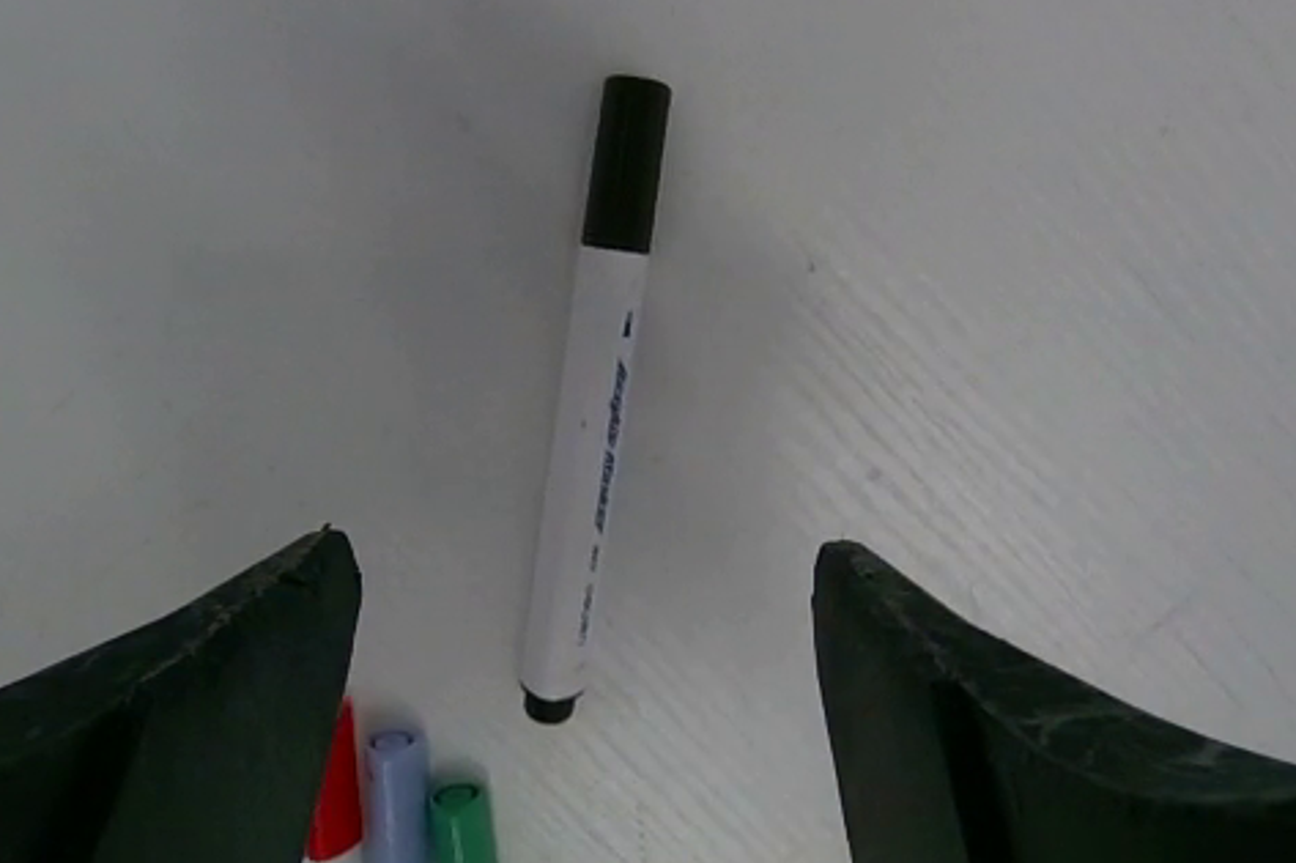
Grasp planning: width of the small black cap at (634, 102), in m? 0.012 m
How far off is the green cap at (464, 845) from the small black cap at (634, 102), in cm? 14.7 cm
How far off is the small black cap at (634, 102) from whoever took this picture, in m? 0.189 m
